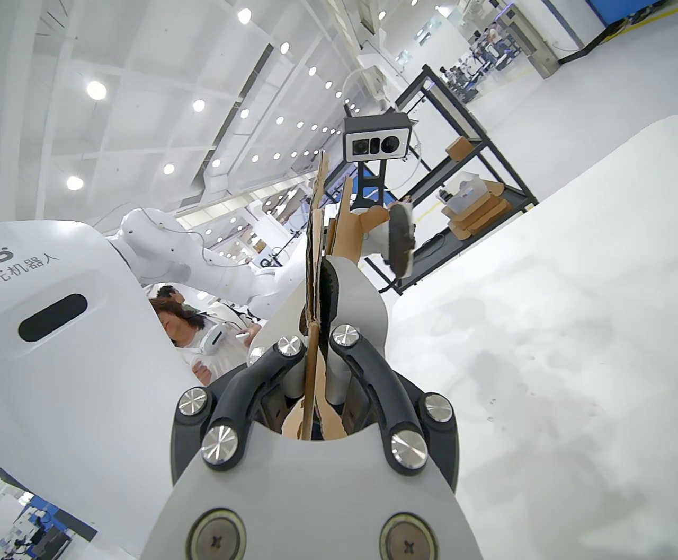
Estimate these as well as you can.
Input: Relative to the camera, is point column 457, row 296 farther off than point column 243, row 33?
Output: No
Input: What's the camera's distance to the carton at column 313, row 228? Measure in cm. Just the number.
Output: 12.1
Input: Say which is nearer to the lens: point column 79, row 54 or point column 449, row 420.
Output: point column 449, row 420
